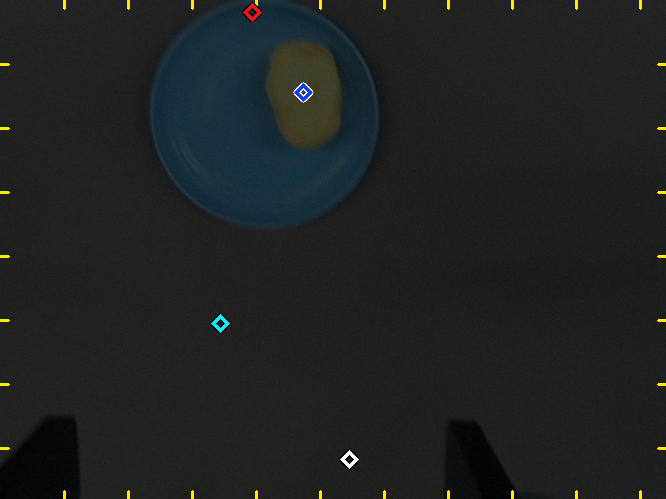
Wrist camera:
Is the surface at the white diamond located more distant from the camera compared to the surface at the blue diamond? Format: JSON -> {"result": true}
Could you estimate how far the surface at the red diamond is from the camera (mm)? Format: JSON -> {"result_mm": 512}
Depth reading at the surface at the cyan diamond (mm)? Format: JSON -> {"result_mm": 620}
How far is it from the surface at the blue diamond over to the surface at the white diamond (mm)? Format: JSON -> {"result_mm": 393}
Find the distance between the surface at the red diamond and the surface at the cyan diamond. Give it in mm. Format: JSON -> {"result_mm": 297}
